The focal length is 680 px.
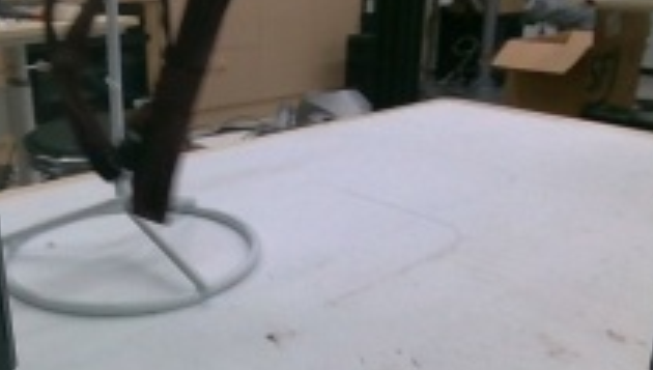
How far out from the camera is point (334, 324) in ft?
0.960

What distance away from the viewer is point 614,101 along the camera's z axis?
2.694m

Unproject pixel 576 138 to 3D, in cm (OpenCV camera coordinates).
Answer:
(22.4, -4.1, 63.3)

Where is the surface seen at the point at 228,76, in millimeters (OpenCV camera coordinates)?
(-491, -537, 3336)

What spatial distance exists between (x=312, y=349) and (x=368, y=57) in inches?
134.13

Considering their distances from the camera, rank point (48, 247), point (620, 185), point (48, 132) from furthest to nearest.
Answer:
1. point (48, 132)
2. point (620, 185)
3. point (48, 247)

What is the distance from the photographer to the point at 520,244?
389mm

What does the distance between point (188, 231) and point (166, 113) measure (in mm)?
134

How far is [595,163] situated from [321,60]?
330.8 centimetres

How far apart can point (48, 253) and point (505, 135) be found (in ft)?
1.427

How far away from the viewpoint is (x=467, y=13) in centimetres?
417.8

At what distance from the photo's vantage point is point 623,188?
49.6cm

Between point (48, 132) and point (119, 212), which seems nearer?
point (119, 212)

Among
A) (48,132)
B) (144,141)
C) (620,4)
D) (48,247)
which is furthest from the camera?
(620,4)

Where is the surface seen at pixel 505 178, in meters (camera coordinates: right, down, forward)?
(0.129, -0.004, 0.507)

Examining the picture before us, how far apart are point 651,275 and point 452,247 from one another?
0.099m

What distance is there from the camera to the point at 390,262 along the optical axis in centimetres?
35.9

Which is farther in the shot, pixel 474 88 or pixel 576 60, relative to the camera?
pixel 474 88

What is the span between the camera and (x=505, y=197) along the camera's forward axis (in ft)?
1.529

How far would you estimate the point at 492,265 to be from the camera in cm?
35.9

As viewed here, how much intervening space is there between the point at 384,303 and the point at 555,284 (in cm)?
8.9

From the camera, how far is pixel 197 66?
264 mm

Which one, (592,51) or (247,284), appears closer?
(247,284)
